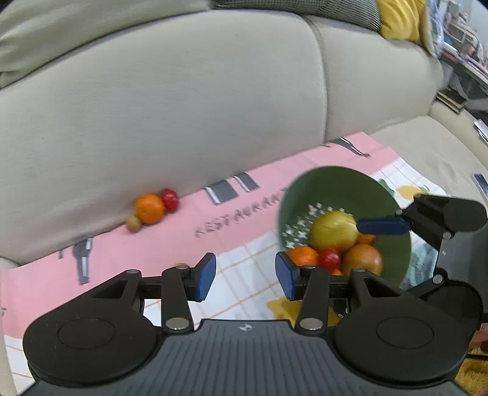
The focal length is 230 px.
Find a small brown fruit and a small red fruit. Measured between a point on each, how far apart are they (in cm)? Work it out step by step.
Small brown fruit: at (133, 223), depth ≈ 31.5 cm
Small red fruit: at (169, 199), depth ≈ 34.2 cm
Gap across the image ≈ 6.2 cm
Depth gap = 34.2 − 31.5 = 2.7 cm
Total distance = √(gap across the image² + depth gap²) = √(6.2² + 2.7²) = 6.8 cm
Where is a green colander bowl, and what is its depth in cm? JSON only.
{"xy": [350, 189], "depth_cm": 32.0}
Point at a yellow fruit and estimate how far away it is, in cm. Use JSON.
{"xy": [334, 229], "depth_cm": 27.3}
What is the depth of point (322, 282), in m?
0.09
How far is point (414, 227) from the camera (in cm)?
13.9
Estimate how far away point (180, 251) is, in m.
0.30
